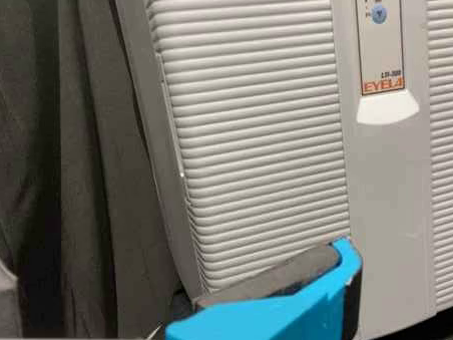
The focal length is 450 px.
I'm about to grab the pale lip. How wide is it, in centimeters? Answer in JSON. -> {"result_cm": 2.1}
The door — depth, in centimeters? Answer in JSON. -> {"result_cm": 30.5}
From this vantage point, how far off is the pale lip, in centimeters? Answer in JSON. -> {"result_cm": 33.6}
Compute the norm of the vector from the button located at (378, 15) to the door located at (267, 110). Give it in centimeters. Answer in JSON. -> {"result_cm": 10.6}
